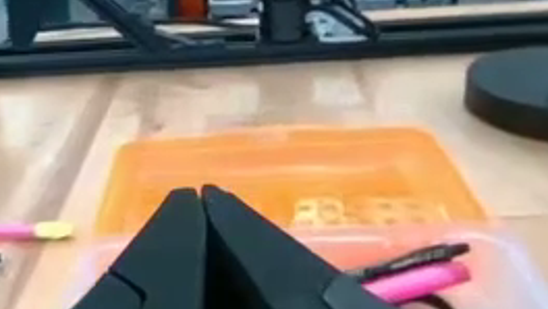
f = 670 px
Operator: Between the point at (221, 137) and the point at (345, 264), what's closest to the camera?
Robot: The point at (345, 264).
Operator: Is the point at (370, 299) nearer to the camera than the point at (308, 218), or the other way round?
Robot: The point at (370, 299).
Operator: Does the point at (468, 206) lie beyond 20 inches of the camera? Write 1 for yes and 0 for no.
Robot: 0
